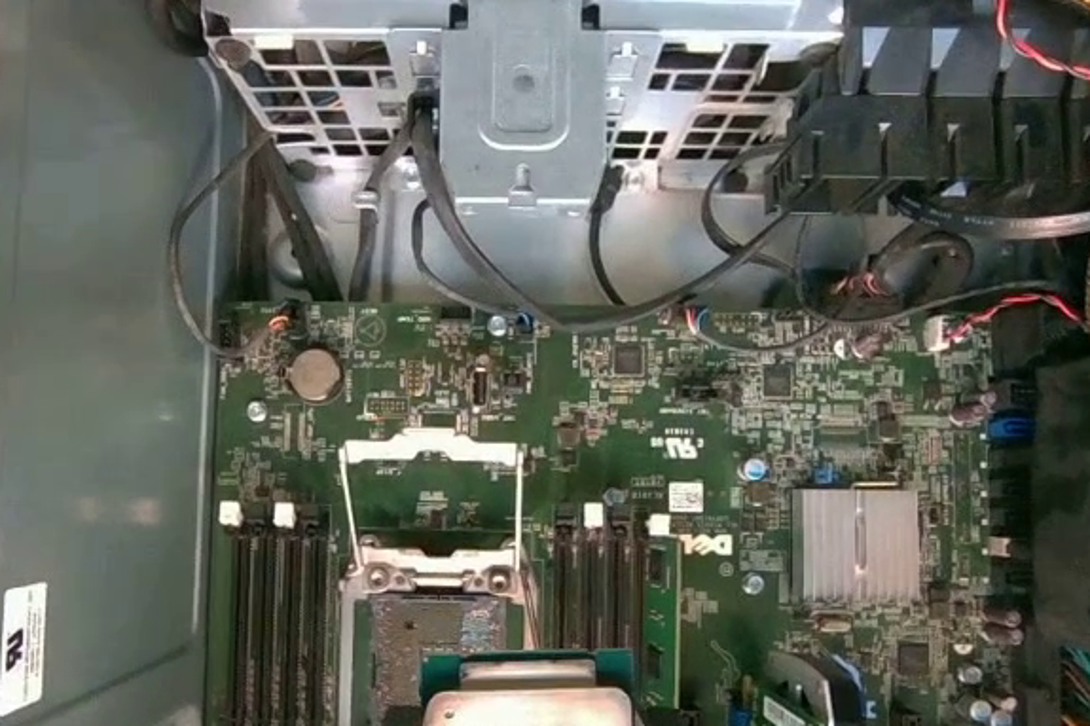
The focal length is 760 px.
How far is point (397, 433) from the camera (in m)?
0.30
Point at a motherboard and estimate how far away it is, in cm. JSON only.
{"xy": [444, 482], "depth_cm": 29.4}
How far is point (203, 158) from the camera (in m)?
0.29
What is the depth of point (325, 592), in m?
0.29
